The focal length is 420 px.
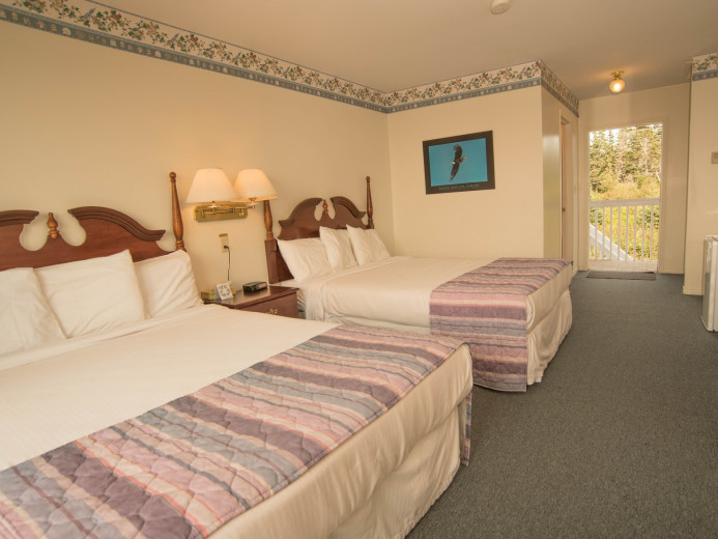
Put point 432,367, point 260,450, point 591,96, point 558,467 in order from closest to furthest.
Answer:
point 260,450 < point 432,367 < point 558,467 < point 591,96

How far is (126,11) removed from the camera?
2539mm

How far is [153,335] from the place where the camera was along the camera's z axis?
82.6 inches

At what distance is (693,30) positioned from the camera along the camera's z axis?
11.1ft

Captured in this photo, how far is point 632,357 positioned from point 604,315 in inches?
41.7

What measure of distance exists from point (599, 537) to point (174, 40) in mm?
3463

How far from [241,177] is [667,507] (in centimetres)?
294

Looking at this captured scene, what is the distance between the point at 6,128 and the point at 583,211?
6.30m

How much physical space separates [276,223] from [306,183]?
53 centimetres

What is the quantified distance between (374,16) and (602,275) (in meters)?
4.56

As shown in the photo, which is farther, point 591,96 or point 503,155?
point 591,96

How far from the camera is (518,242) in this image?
4333mm

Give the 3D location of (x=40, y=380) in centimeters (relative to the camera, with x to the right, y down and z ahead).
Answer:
(-119, 42, 159)

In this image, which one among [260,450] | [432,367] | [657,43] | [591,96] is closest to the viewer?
[260,450]

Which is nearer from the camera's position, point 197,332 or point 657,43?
point 197,332

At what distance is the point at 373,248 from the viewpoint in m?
4.16

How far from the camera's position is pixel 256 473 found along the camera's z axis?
0.93 meters

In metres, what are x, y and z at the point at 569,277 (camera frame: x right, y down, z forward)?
(1.72, 0.06, 3.42)

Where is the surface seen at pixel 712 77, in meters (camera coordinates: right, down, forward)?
(3.49, -1.90, 4.10)

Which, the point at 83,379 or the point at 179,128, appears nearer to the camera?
the point at 83,379

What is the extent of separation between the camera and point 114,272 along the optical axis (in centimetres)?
226

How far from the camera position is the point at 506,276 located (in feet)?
9.60

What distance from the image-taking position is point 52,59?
226 centimetres
